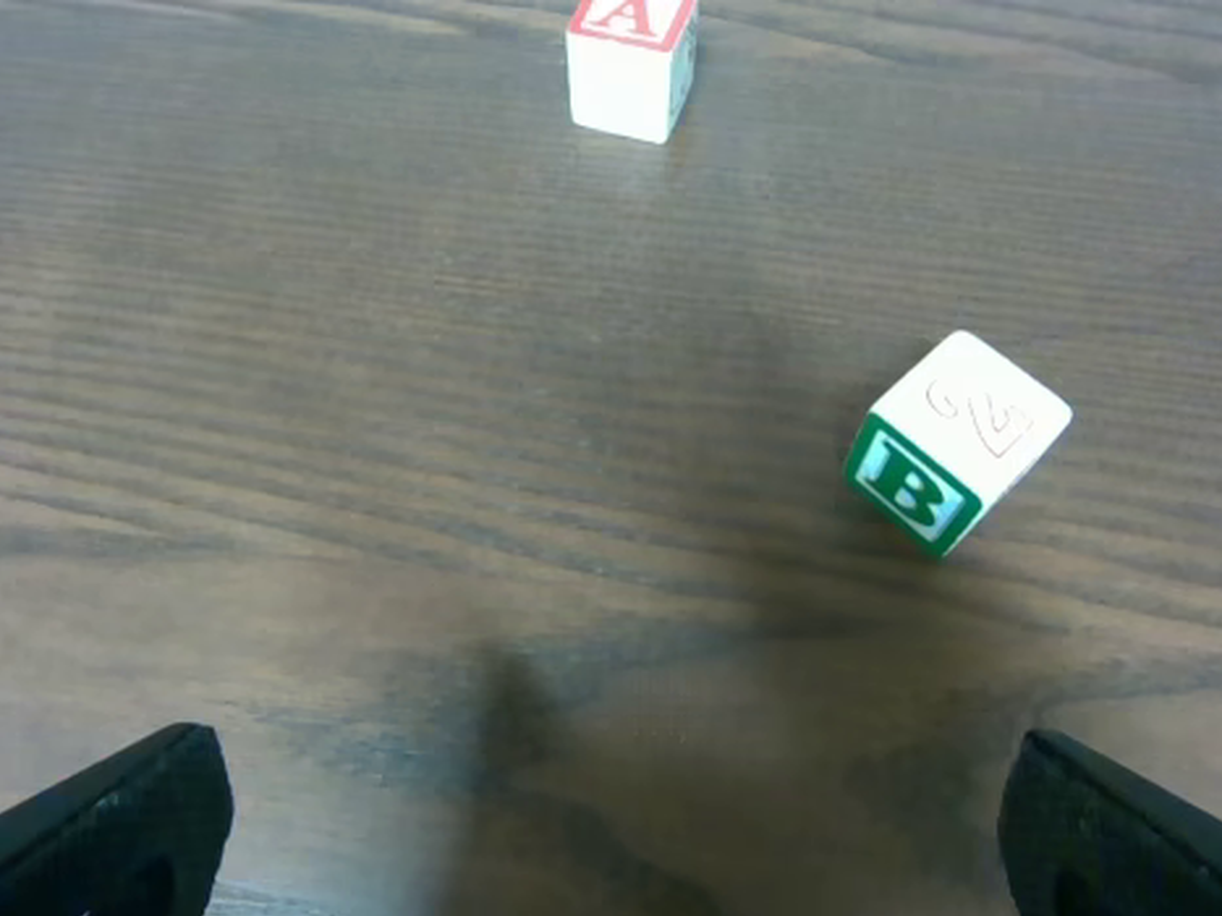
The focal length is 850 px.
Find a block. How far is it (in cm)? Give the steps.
Pixel: (972, 420)
Opposite edges: (885, 512), (1014, 367)
Apparent span = √((1014 - 885)² + (512 - 367)²) = 194 px
Actual span ≈ 4.1 cm
Distance from the camera = focal length × actual span / apparent span = 850 × 4.1 / 194 = 18.0 cm
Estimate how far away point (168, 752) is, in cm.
8.5
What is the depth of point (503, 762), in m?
0.172
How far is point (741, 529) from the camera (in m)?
0.195
